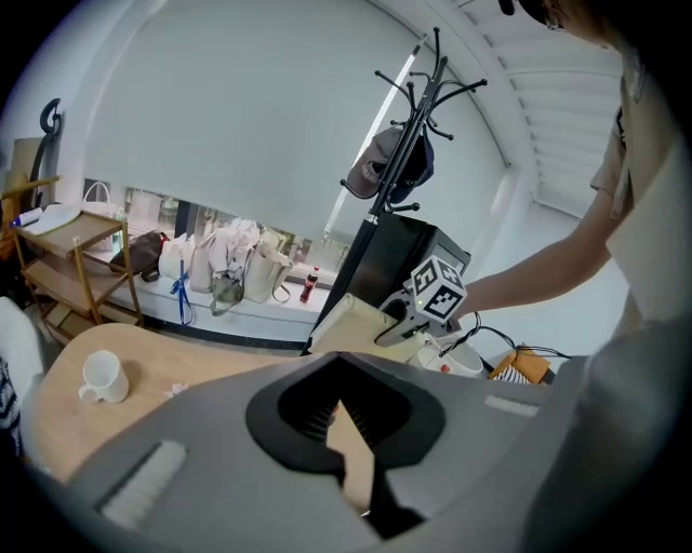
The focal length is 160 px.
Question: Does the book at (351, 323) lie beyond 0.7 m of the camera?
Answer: no

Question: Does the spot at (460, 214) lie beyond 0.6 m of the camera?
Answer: yes

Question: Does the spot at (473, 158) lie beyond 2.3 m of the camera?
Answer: no

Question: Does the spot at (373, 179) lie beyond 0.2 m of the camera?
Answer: yes

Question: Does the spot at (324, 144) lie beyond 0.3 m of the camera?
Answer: yes

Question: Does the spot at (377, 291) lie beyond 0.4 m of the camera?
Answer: yes

